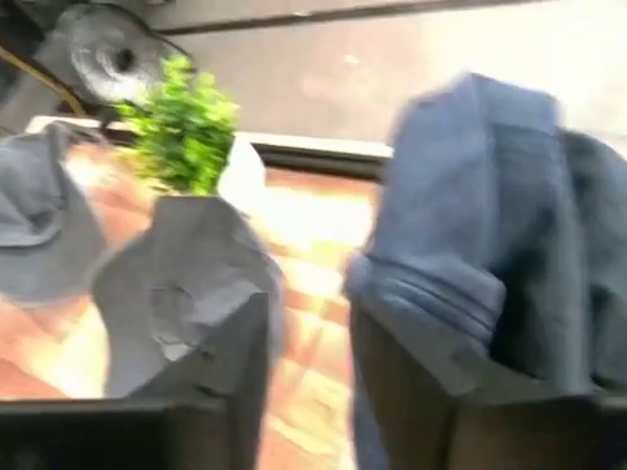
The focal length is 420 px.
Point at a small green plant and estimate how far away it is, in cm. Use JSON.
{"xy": [182, 122], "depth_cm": 36.6}
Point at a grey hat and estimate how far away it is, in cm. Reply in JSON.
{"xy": [16, 219], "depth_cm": 54.7}
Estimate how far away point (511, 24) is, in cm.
149.3
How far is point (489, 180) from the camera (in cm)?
15.2
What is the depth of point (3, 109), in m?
3.285
